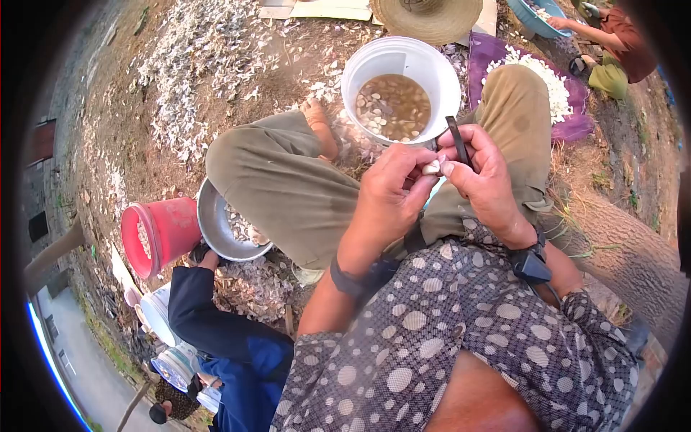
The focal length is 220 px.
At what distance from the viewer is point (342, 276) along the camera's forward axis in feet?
0.954

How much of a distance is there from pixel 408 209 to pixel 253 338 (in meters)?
0.707

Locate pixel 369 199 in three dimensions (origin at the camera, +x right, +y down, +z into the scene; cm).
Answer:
(1.3, -2.6, 25.0)

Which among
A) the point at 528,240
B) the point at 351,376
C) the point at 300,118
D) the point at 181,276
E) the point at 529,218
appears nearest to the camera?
the point at 351,376

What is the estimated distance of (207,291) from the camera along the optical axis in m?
0.668

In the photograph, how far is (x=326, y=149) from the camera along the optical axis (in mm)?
678

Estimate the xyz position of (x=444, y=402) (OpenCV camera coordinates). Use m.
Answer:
(0.066, 0.138, 0.118)

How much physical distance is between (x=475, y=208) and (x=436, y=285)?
0.342 feet

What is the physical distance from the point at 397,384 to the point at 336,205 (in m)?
0.282

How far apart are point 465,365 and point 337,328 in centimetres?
20.7

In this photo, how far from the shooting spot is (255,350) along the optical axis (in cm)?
62.1

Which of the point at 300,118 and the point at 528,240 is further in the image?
the point at 300,118

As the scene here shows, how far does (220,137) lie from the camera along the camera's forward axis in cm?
27.9

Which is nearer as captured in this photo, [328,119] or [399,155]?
[399,155]

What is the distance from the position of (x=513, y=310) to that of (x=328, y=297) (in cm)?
24.8

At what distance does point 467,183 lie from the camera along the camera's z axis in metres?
0.217

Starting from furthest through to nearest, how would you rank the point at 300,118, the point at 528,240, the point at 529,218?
the point at 300,118 → the point at 529,218 → the point at 528,240

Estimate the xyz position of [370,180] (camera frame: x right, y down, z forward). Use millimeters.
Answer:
(14, -46, 245)

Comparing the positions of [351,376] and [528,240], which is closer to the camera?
[351,376]

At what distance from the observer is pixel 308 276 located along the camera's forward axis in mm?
390

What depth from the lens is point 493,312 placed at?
19.3 cm

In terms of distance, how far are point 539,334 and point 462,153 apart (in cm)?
21.8

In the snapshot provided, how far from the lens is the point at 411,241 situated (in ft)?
1.121
